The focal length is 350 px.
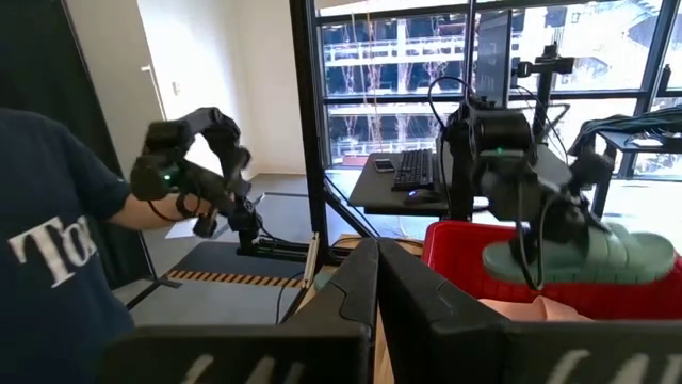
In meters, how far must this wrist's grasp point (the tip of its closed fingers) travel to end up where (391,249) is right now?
0.014

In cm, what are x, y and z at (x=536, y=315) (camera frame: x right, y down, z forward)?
(38.9, 25.3, 71.0)

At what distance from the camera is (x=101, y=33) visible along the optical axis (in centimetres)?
289.7

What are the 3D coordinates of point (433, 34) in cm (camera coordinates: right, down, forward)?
(86.9, -163.3, 353.4)

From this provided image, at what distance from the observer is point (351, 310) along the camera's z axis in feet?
0.204

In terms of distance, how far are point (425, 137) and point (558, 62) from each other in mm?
2637

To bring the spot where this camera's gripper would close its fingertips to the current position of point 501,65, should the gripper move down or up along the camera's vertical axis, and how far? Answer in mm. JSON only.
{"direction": "up", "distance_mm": 438}

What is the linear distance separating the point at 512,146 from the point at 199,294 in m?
2.478

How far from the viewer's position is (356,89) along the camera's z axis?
394.3 centimetres

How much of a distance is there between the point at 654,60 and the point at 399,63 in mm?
2439

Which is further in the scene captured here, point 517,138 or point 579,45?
point 579,45

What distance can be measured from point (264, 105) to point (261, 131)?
320mm

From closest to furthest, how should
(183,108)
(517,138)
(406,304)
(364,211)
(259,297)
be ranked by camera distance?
(406,304) < (517,138) < (364,211) < (259,297) < (183,108)

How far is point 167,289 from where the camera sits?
2.523 meters

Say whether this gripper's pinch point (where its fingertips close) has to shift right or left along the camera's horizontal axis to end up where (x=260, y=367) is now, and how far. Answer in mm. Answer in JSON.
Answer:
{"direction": "left", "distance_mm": 20}

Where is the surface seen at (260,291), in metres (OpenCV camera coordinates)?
(-0.625, 0.697, 2.440)

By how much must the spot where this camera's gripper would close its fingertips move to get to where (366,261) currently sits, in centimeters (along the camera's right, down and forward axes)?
(-0.6, -0.2, -2.3)

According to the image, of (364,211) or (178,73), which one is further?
(178,73)

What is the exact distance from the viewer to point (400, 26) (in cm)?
361.3

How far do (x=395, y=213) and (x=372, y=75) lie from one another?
2.994m

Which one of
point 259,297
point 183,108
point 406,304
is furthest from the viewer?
point 183,108

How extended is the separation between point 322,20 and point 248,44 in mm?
854

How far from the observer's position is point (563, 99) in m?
3.588

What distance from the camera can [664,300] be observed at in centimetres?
62.8

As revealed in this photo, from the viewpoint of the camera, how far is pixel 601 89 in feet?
11.407

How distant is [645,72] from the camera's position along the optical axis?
3.337 m

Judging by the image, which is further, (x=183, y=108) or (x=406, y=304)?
(x=183, y=108)
